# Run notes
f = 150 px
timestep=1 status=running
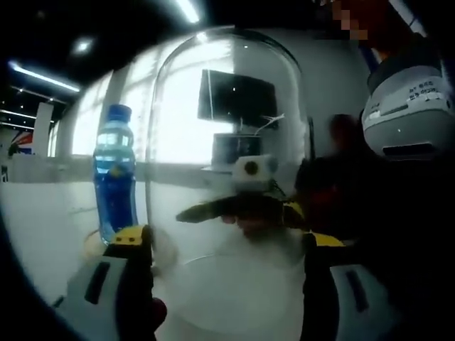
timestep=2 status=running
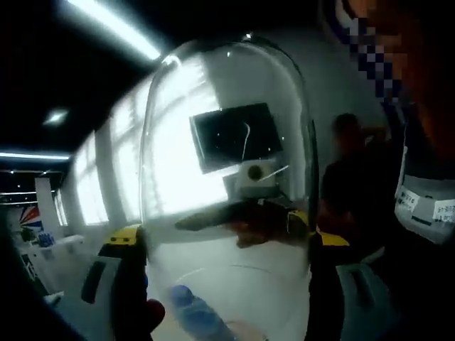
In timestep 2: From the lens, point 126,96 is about 1.58 m away.
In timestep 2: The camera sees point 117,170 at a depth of 1.59 m.
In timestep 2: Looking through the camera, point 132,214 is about 1.55 m away.
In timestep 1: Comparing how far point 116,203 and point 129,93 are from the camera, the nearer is point 116,203.
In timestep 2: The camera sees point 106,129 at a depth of 1.65 m.
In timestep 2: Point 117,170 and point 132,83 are 1.25 m apart.
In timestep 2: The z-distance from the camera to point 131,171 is 1.54 m.
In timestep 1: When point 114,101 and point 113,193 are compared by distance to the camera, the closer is point 113,193.
